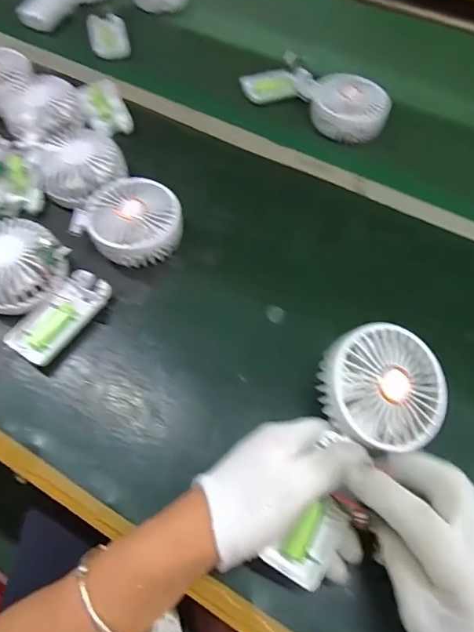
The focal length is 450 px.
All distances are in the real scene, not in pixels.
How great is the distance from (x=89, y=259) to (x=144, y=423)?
17.3 centimetres

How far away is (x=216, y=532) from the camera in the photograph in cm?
27.2

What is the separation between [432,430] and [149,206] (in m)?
0.31

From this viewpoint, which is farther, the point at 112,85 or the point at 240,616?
the point at 112,85

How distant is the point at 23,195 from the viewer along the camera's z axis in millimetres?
482

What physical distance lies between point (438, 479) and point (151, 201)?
0.33 metres

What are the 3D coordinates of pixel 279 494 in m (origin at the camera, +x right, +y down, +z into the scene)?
(0.026, 0.110, 0.280)

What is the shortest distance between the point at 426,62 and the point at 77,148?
0.66 metres

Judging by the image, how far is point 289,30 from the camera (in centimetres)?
76.5

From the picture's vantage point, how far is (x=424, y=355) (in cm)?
33.3

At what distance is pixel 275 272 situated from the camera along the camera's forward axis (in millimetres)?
460

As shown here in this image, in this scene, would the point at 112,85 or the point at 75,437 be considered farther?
the point at 112,85

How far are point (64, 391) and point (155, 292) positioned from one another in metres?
0.12

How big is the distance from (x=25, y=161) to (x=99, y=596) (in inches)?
16.64

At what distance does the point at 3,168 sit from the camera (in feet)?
1.60

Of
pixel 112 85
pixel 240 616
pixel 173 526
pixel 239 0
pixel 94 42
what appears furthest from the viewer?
pixel 239 0

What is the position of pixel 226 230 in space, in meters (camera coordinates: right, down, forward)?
(-0.011, -0.089, 0.465)

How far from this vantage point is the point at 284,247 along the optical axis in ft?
1.51

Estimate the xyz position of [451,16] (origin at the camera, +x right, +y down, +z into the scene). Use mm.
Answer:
(357, -498, 729)

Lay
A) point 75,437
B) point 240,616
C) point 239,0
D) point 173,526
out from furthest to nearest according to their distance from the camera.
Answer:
1. point 239,0
2. point 75,437
3. point 240,616
4. point 173,526

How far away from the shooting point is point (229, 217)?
1.532 feet

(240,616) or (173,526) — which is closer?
(173,526)

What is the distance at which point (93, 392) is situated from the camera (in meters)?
0.39
